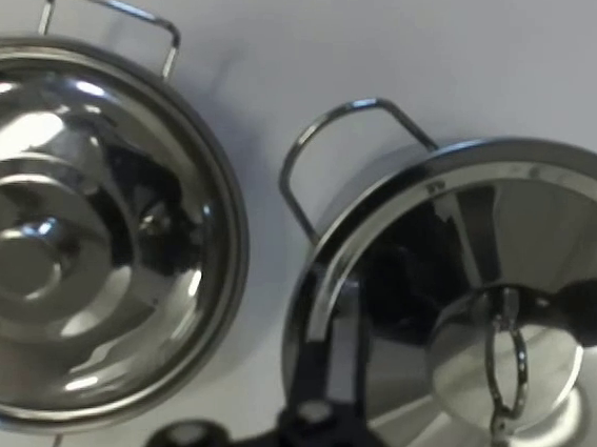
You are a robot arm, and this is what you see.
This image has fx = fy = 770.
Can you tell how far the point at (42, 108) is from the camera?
It's about 196 millimeters away.
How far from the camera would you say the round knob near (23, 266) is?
The round knob near (23, 266) sits about 196 millimeters away.
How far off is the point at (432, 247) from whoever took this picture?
Its depth is about 174 millimeters.
